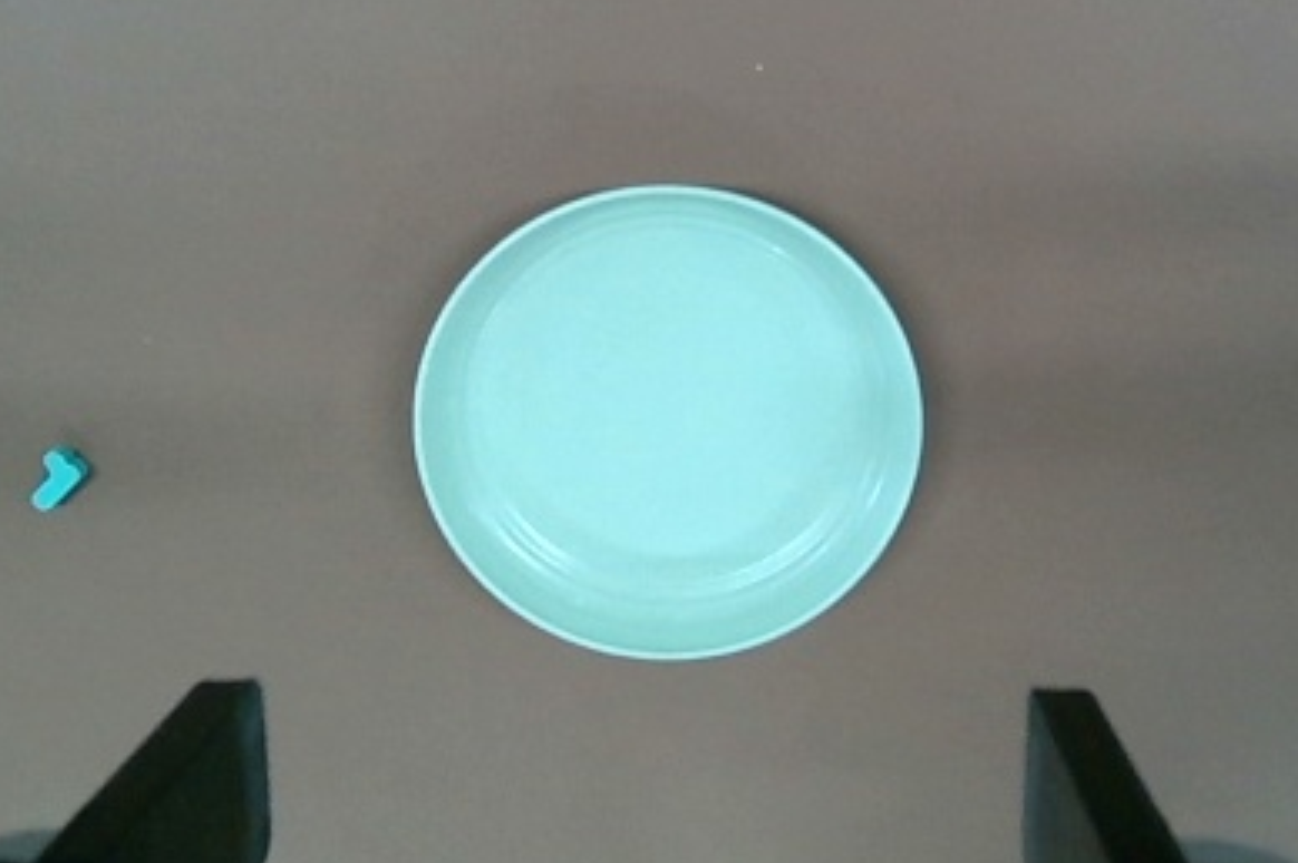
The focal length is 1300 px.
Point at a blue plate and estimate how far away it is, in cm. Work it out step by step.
Pixel: (664, 389)
Edge pixels: (416, 423), (921, 423)
Span in pixels = 921 − 416 = 505 px
Physical span ≈ 19.7 cm
Depth = focal length × physical span ÷ span in pixels = 1300 × 19.7 ÷ 505 = 50.7 cm
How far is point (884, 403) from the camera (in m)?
0.513
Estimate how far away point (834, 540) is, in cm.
52.6
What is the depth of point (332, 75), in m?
0.494
